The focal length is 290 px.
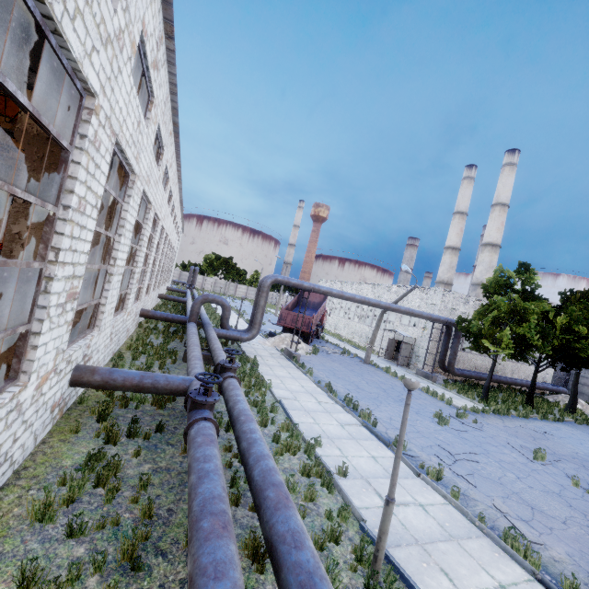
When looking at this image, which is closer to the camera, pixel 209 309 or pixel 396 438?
pixel 396 438

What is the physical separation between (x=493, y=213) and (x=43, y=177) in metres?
53.1

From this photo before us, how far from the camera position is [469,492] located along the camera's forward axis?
331 inches

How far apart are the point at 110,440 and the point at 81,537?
2.56m

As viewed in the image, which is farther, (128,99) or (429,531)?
(128,99)

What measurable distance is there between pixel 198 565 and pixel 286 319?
22.9 metres

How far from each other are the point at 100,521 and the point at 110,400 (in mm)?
3665

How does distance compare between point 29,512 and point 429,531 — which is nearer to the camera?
point 29,512

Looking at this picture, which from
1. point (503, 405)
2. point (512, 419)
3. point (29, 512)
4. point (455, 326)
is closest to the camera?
point (29, 512)

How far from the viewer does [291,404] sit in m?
11.9

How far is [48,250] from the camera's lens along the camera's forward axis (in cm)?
508

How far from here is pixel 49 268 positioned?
516 cm

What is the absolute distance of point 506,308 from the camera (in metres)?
19.8

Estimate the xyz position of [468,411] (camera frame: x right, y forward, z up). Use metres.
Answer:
(10.24, 17.30, -6.89)

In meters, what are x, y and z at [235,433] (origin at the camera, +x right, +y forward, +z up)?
(-1.34, 6.66, -3.13)

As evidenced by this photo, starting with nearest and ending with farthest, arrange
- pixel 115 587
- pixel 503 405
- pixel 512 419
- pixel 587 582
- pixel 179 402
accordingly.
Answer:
pixel 115 587 → pixel 587 582 → pixel 179 402 → pixel 512 419 → pixel 503 405

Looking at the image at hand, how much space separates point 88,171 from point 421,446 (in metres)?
12.7

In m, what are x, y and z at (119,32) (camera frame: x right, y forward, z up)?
(-3.28, 5.51, 4.90)

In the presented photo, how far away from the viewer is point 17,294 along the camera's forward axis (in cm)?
559

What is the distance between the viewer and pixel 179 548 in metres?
4.70

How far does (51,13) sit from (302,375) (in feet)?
51.5

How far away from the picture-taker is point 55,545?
169 inches

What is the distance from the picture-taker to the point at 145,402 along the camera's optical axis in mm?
9109
